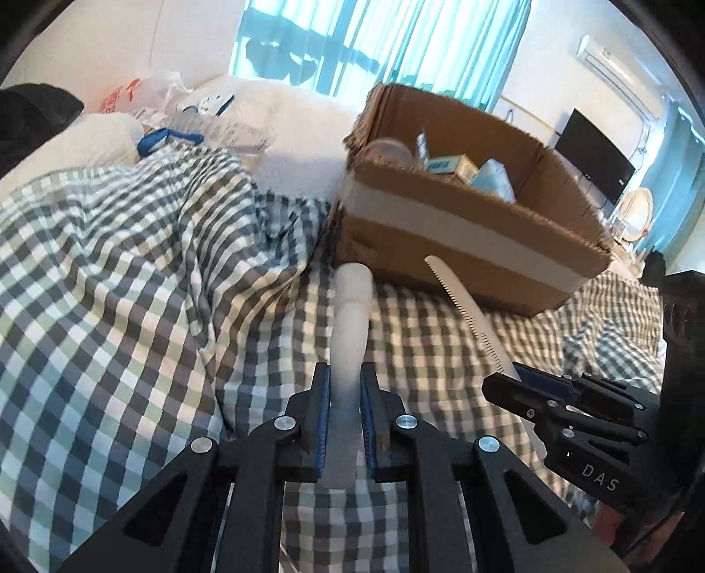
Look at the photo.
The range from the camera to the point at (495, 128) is 274 millimetres.
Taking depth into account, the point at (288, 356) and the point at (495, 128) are 383 millimetres apart.
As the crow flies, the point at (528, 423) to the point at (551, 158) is 348 millimetres.
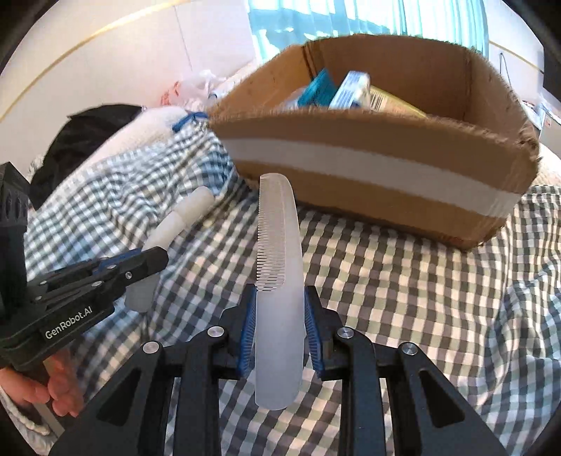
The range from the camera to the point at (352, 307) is 168 millimetres.
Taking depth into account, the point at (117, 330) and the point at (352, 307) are 237 millimetres apart.
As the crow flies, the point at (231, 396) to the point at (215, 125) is 241 millimetres.
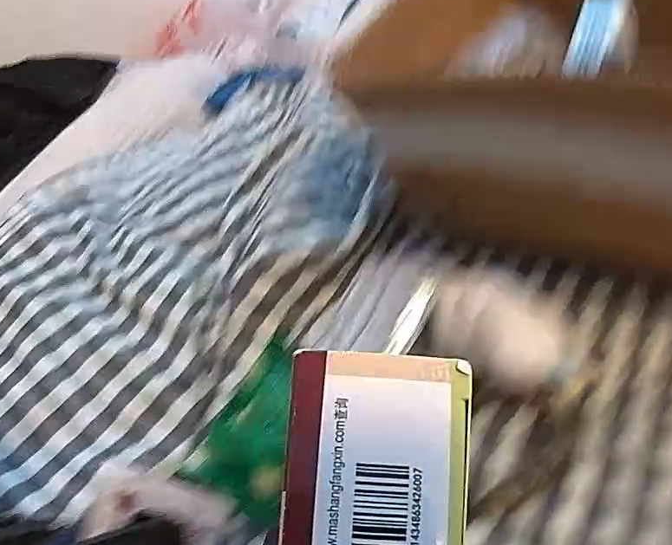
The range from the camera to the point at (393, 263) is 283 millimetres.
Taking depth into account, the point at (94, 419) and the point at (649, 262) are 297 millimetres apart.
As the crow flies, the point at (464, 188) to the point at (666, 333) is 126 millimetres.
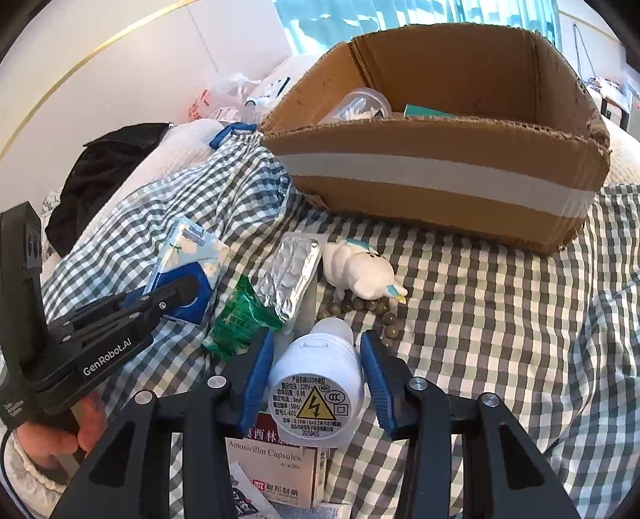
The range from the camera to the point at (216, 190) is 348 millimetres.
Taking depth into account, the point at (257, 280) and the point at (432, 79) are 344 millimetres apart.
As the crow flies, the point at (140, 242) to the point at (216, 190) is 140 millimetres.
